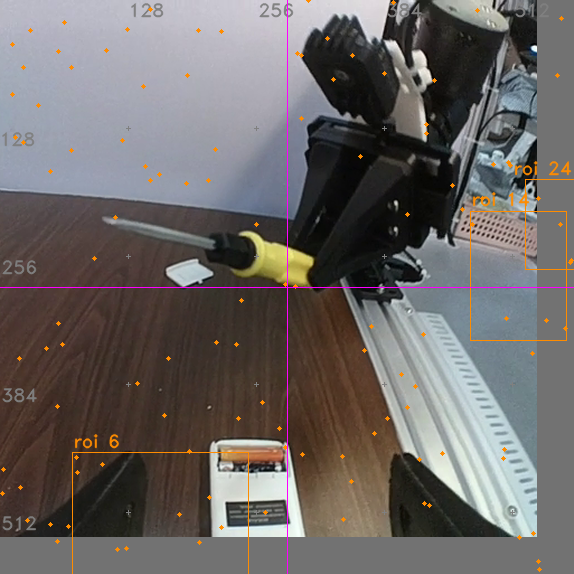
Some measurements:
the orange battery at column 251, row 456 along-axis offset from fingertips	101 millimeters.
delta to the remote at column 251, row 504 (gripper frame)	9 millimeters to the left / 116 millimeters down / 62 millimeters forward.
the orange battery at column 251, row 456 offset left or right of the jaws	10 millimeters to the left.
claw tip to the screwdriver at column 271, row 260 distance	91 millimeters.
